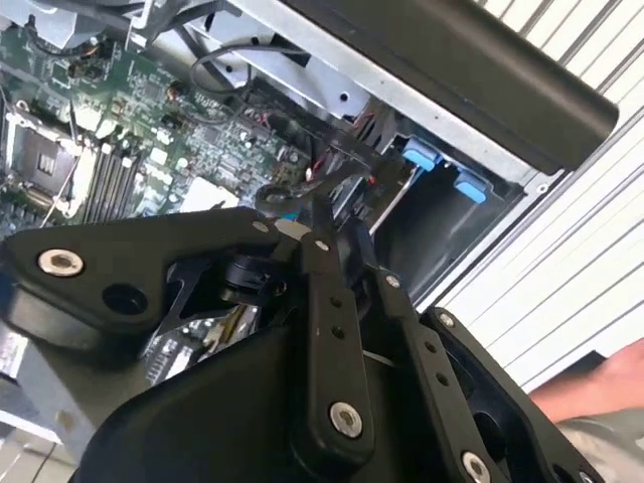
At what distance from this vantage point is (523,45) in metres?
0.163

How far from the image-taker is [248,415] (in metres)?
0.067

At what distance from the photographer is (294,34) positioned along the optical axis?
0.165 m

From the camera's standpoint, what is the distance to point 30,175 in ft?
1.280

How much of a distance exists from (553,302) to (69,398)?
0.442 metres

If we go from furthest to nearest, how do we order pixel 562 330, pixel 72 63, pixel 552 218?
pixel 562 330
pixel 552 218
pixel 72 63

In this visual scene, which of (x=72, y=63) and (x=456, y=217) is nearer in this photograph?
(x=456, y=217)

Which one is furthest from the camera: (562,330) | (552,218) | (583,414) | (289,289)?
(583,414)

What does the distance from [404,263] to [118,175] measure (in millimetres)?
280

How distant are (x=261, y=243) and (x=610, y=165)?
1.133ft

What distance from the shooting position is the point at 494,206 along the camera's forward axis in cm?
21.4

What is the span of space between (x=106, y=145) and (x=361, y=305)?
1.049 ft

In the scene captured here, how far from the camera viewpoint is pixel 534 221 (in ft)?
1.196

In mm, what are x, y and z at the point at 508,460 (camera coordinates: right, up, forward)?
(41, -48, 85)

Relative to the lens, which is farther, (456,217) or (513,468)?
(456,217)

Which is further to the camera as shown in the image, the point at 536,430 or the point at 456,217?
the point at 456,217

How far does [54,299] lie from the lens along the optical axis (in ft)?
0.209

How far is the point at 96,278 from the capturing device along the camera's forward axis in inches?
2.79

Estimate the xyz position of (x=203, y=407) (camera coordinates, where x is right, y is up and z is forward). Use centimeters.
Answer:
(-1.9, -2.7, 6.5)

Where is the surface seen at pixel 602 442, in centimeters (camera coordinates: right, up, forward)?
(52.0, -37.4, 72.8)

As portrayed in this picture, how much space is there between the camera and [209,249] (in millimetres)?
95

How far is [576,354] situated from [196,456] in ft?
1.635

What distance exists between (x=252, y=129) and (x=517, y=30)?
0.217m
